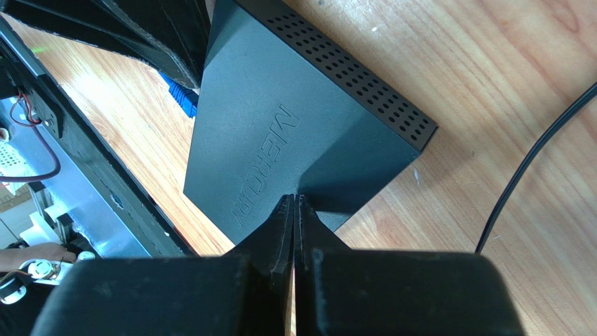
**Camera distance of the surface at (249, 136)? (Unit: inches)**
Seen from the camera, the surface at (249, 136) lies at a depth of 5.8in.

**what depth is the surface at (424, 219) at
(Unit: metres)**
Seen from the camera, the surface at (424, 219) lies at a depth of 0.145m.

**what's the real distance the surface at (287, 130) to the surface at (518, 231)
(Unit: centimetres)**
The surface at (287, 130) and the surface at (518, 231) sit about 10.4cm from each other.

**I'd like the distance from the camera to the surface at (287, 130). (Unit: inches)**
Measured from the camera, the surface at (287, 130) is 5.2in away.

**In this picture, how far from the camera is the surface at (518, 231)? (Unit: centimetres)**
Seen from the camera, the surface at (518, 231) lies at a depth of 12.1cm.

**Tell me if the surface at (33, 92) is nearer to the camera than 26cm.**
no

